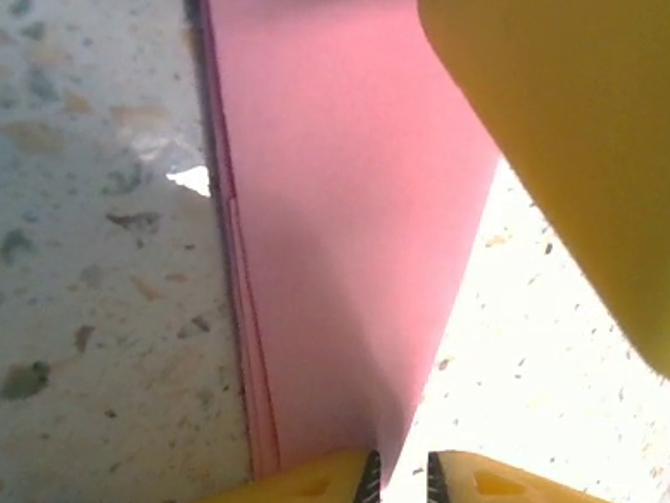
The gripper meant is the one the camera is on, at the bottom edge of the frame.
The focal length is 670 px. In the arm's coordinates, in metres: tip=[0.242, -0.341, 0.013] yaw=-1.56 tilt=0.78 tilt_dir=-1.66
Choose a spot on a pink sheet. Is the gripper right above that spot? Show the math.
Pink sheet: pixel (358, 161)
Going straight down, the gripper lands at: (377, 463)
Error right in the image ≈ -0.002 m
Error up in the image ≈ 0.048 m
Image right, in the arm's axes = (cos(yaw), sin(yaw)) = (cos(-1.56), sin(-1.56)) = (0.011, -1.000)
Image up, in the arm's axes = (-sin(yaw), cos(yaw)) = (1.000, 0.011)
Move = error right × image right + error up × image up = -0.002 × (0.011, -1.000) + 0.048 × (1.000, 0.011) = (0.048, 0.003) m
Target = tip + move = (0.242, -0.341) + (0.048, 0.003) = (0.290, -0.338) m
Distance to move = √(0.048² + 0.003²) = 0.048 m
Lined up (within 0.02 m)? 0.048 ≥ 0.02, so no
